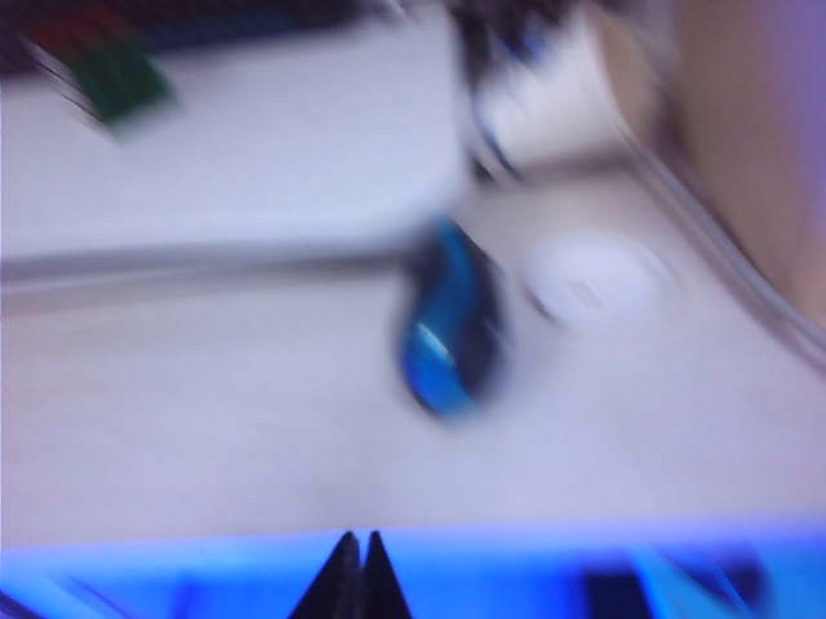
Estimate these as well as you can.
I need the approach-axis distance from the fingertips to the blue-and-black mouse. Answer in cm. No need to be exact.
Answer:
approximately 14 centimetres
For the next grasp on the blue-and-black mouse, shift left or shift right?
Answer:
right
